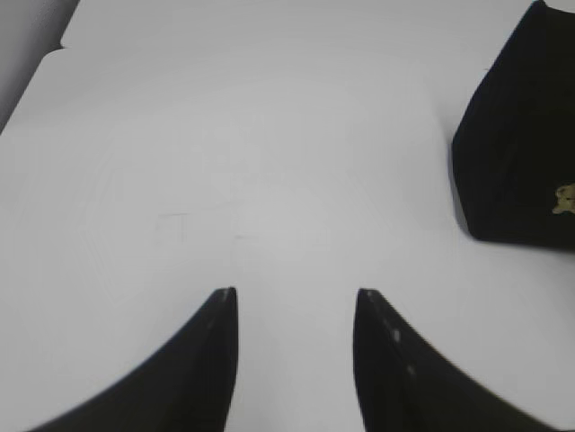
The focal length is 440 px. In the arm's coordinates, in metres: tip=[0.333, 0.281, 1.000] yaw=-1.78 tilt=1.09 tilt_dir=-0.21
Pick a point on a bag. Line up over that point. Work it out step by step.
Bag: pixel (522, 136)
Spot straight below the gripper: below the image
Offset right in the image ≈ 0.149 m
Offset up in the image ≈ 0.174 m
Image right, in the arm's axes = (cos(yaw), sin(yaw)) = (cos(-1.78), sin(-1.78)) = (-0.208, -0.978)
Image up, in the arm's axes = (-sin(yaw), cos(yaw)) = (0.978, -0.208)
Move = offset right × image right + offset up × image up = 0.149 × (-0.208, -0.978) + 0.174 × (0.978, -0.208) = (0.139, -0.182) m
New position = tip + move = (0.333, 0.281) + (0.139, -0.182) = (0.472, 0.099) m
Distance to move = √(0.139² + (-0.182)²) = 0.229 m
Lined up already (within 0.02 m)? 0.229 ≥ 0.02, so no
